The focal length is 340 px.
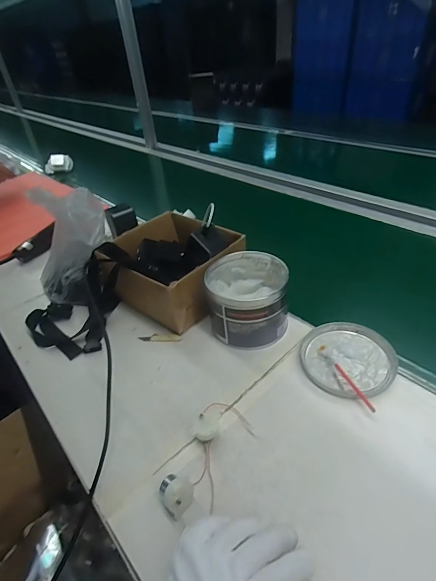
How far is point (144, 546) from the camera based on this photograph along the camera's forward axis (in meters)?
0.34

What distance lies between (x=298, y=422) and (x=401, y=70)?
2.69m

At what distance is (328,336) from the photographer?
20.69 inches

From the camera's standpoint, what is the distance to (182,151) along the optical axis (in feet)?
4.75

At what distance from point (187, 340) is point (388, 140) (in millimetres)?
2557

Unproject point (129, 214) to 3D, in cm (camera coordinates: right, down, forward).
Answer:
(-17.7, -15.2, 67.1)

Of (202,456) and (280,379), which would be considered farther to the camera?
(280,379)

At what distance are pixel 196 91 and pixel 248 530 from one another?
85.75 inches

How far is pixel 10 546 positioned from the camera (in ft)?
2.04

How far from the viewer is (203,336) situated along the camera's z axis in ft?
1.83

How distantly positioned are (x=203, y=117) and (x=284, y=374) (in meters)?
1.97

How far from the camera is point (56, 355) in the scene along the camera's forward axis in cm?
55.1

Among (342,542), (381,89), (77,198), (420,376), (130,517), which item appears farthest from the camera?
(381,89)

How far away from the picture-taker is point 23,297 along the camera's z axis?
0.70 metres

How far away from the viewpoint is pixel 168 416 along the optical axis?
1.484 feet

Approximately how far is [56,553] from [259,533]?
500 millimetres

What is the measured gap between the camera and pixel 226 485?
0.37 metres

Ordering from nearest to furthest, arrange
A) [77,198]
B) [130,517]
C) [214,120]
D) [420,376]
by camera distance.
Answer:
[130,517], [420,376], [77,198], [214,120]

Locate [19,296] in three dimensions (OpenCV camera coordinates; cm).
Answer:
(-41.3, 1.2, 70.1)

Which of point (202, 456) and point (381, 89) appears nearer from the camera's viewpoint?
point (202, 456)

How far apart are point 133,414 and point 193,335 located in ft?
0.52

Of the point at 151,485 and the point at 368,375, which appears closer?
the point at 151,485

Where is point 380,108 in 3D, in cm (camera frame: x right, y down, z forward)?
(116.1, -130.3, 240.0)
